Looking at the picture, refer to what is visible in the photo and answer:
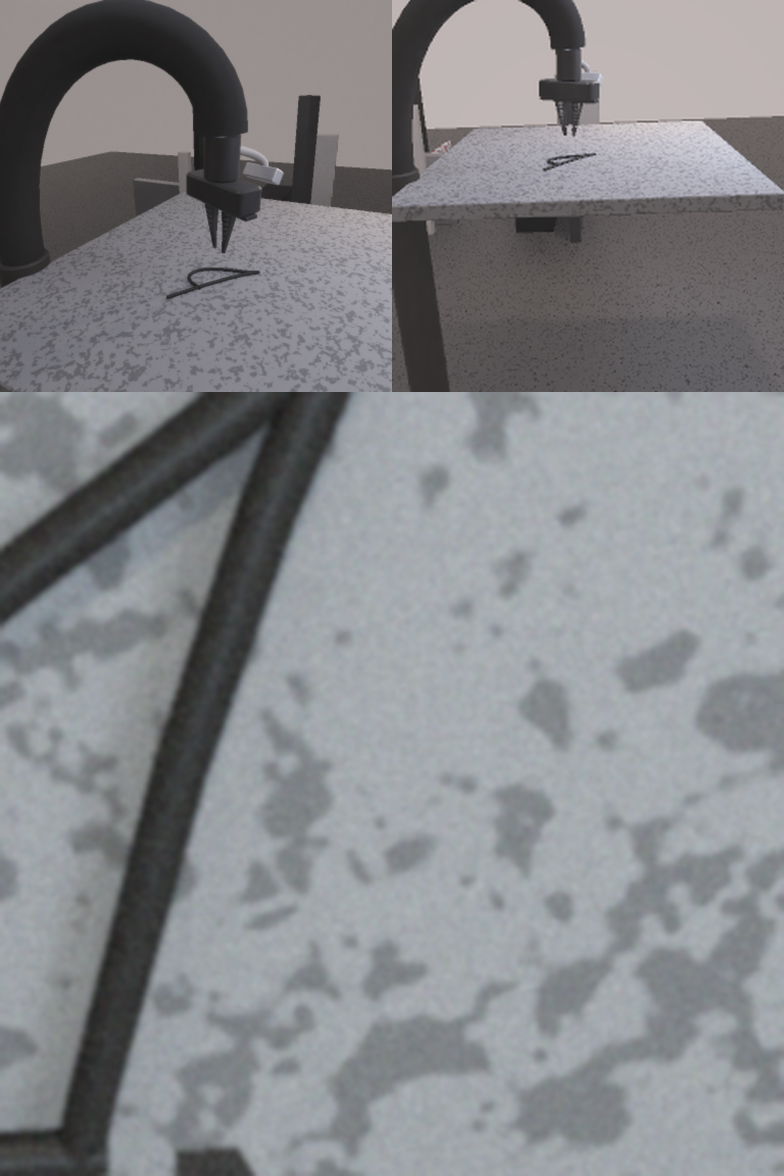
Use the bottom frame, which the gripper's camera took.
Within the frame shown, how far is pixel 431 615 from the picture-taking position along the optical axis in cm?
17.3

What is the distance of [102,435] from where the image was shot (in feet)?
0.523

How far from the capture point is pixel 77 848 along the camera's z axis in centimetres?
17.9

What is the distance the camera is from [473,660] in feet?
0.576

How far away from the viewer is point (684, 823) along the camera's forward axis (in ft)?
0.616
